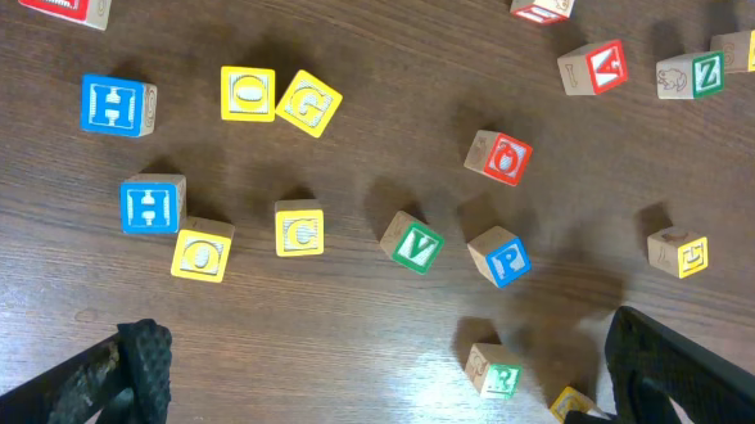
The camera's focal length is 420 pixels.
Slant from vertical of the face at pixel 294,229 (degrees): 90
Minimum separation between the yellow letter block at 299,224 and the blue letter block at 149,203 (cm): 5.2
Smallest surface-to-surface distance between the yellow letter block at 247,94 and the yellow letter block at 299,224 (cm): 5.3
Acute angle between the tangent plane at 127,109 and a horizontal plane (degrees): 2
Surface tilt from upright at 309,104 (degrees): 89
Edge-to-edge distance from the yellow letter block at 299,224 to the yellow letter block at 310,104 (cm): 4.3
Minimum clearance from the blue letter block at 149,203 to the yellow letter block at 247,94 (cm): 4.3
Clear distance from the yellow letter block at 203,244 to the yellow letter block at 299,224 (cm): 2.8
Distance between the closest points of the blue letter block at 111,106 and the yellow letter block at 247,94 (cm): 3.9
